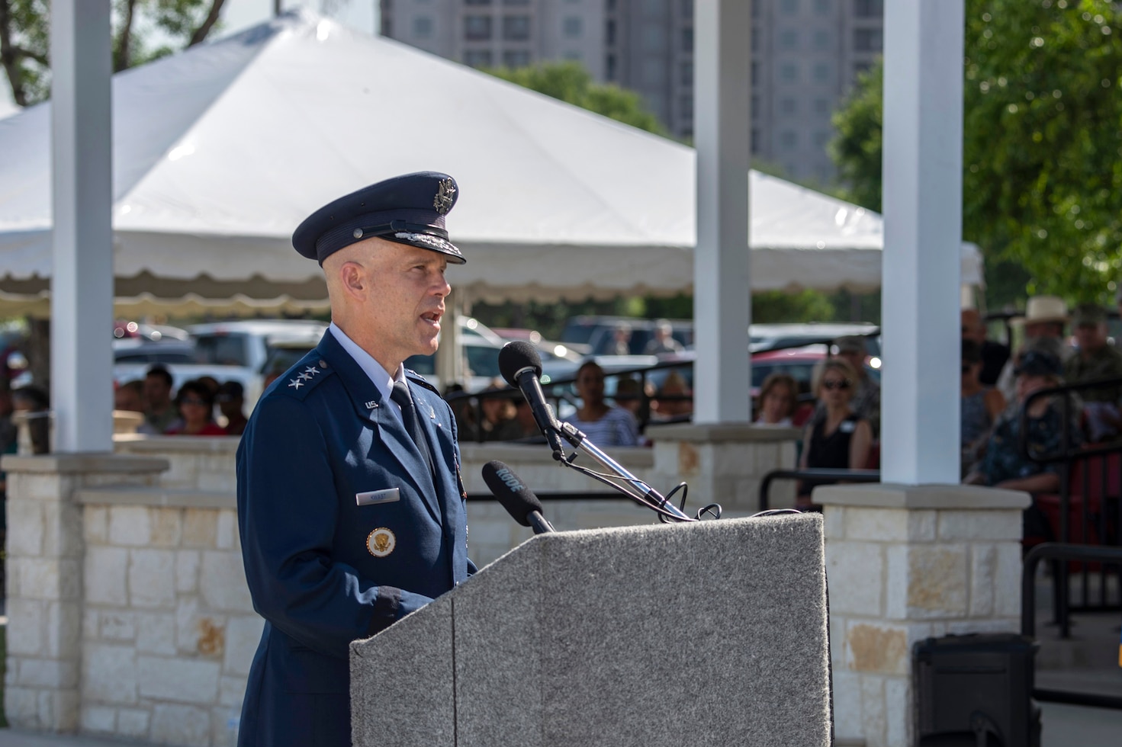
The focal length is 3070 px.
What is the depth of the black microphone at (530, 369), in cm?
559.4
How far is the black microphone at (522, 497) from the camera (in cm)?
496.5
